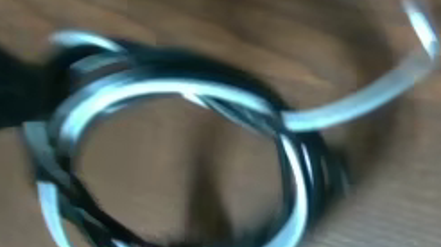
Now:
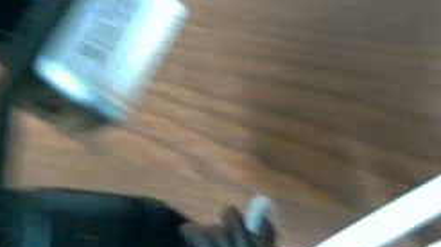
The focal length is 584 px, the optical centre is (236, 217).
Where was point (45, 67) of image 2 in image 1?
out of view
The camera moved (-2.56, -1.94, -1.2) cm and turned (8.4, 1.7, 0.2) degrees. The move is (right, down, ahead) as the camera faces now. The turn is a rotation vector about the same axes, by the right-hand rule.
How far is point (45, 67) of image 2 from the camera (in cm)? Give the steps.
In image 1: out of view, so can't triangulate
Depth ≈ 14.6 cm
